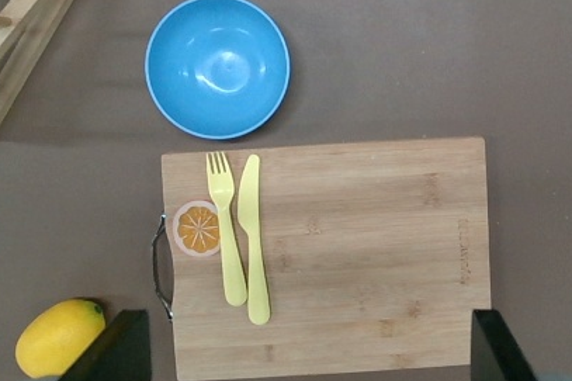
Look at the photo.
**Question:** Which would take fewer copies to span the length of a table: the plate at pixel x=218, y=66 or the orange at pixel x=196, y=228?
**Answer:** the plate

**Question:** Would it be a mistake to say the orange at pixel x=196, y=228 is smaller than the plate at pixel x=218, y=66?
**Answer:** no

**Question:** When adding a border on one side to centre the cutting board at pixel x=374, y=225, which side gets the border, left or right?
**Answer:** right

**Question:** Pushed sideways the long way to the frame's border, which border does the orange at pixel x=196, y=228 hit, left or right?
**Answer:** right

